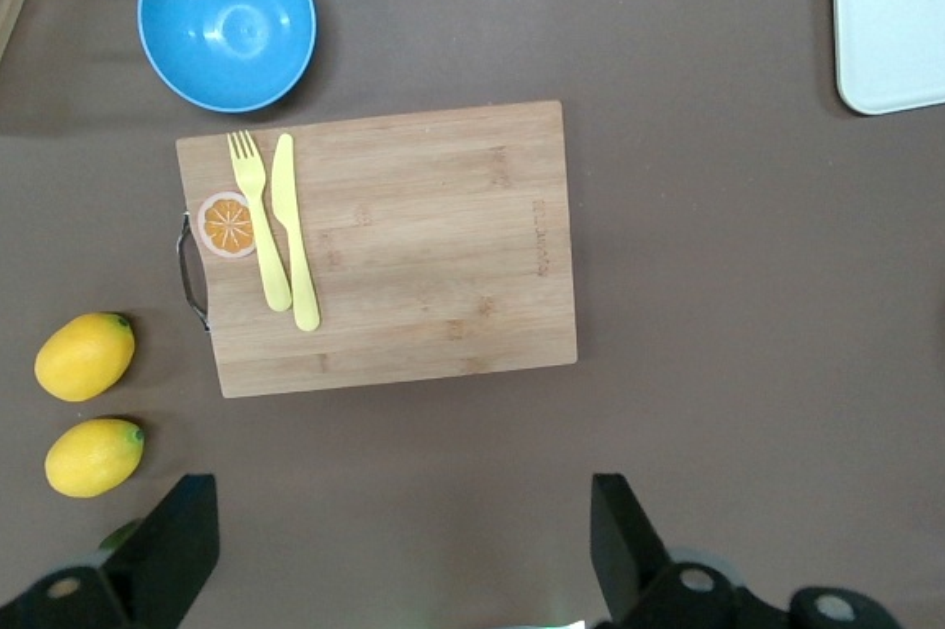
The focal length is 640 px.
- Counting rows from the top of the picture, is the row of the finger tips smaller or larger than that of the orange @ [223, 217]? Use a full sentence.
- The row number is larger for the finger tips.
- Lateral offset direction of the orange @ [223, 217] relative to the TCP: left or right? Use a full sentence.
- To reach the orange @ [223, 217], the hand has to go left.
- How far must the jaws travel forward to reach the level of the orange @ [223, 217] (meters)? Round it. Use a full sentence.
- The remaining forward travel before the fingers are even with the orange @ [223, 217] is 0.38 meters.
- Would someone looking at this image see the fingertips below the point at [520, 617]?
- No.
